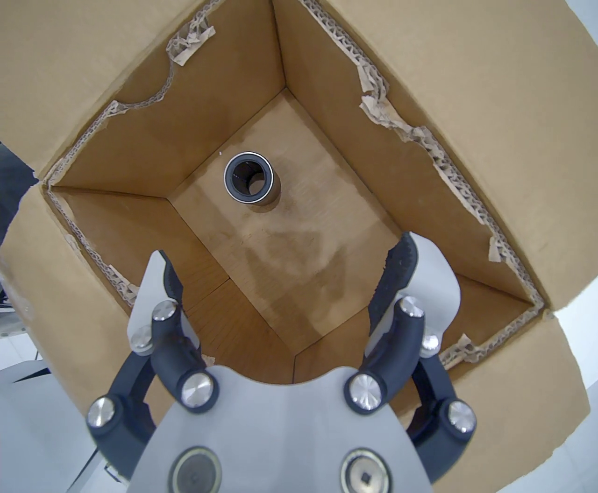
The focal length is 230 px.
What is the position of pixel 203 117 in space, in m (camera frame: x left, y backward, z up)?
(0.087, -0.221, 0.121)

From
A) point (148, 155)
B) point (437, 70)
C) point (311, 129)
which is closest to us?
point (437, 70)

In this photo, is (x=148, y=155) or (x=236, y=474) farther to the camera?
(x=148, y=155)

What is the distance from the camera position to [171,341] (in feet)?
0.24

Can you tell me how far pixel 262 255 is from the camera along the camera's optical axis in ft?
0.98

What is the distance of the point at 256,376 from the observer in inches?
8.47

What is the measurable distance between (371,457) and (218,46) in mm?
239

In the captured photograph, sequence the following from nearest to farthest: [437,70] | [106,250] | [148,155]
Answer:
[437,70]
[106,250]
[148,155]

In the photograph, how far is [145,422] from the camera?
64 millimetres

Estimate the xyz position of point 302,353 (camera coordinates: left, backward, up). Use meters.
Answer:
(-0.018, -0.304, -0.160)

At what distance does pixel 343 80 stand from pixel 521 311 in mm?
203

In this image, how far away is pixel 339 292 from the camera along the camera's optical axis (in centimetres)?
29.5

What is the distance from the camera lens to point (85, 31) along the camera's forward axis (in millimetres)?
126

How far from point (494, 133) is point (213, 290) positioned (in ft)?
0.90

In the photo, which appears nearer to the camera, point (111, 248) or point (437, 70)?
point (437, 70)

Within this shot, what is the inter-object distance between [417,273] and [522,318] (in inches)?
4.96

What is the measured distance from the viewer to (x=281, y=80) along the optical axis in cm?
25.5

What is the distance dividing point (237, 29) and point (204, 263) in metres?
0.23

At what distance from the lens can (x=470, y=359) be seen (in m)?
0.14

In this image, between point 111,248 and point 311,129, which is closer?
point 111,248

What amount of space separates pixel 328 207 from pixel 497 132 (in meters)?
0.18

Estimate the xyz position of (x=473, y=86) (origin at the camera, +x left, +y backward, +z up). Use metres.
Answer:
(-0.106, -0.116, 0.087)

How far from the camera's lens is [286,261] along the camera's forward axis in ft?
0.97
